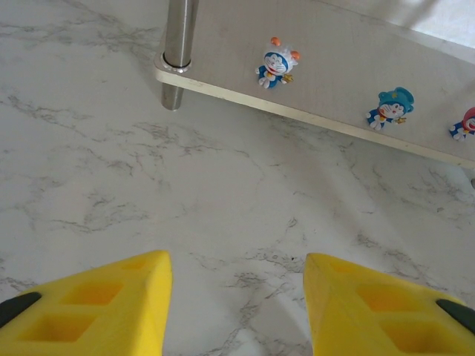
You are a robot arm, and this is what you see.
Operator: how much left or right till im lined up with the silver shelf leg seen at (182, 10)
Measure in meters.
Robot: 0.048 m to the left
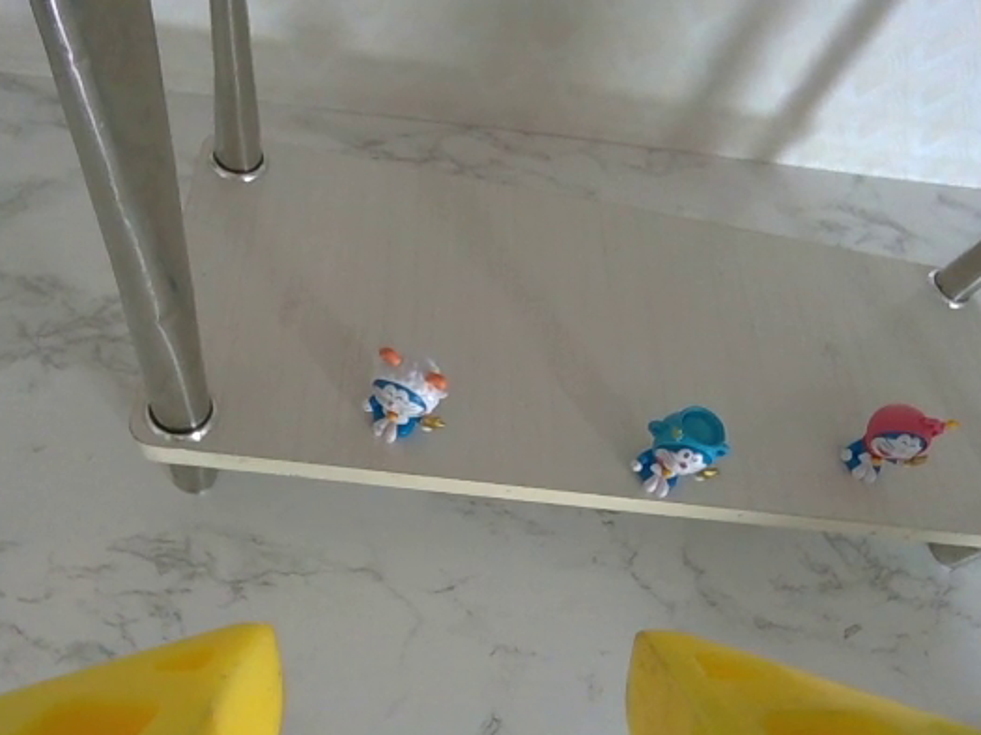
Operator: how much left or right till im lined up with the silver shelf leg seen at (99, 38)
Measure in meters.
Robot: 0.083 m to the left
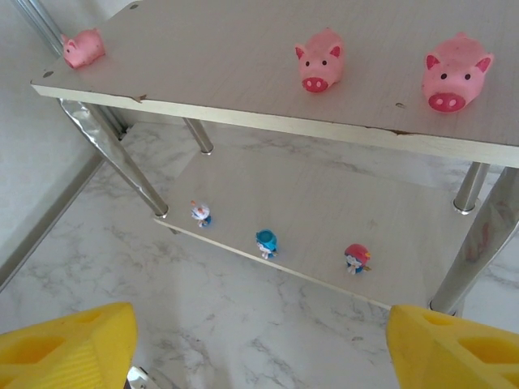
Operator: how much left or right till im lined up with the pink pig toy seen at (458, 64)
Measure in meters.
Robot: 0.104 m to the right
